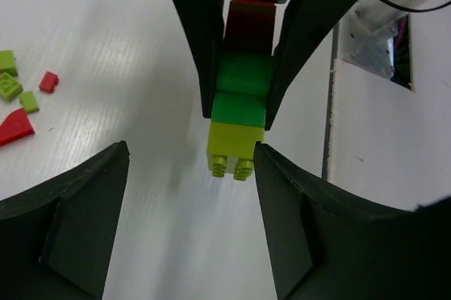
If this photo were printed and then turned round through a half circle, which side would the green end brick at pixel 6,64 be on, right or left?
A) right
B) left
A
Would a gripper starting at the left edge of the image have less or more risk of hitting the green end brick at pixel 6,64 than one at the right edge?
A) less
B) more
B
